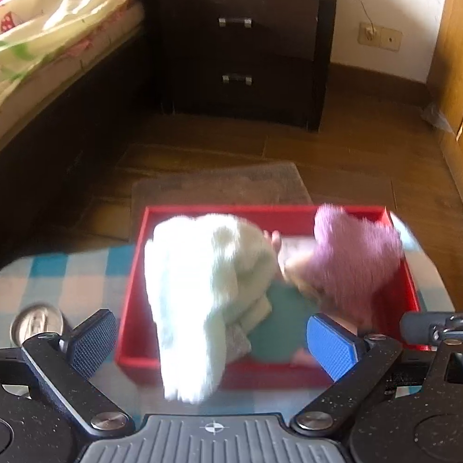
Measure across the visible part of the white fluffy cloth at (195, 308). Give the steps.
Physical span ~ 8.9 cm
Edge pixels: (152, 315), (265, 297)
Apparent span = sqrt((265 - 152)**2 + (315 - 297)**2) = 114 px
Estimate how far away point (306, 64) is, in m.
0.884
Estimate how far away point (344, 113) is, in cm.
114.0
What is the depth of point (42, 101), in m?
0.592
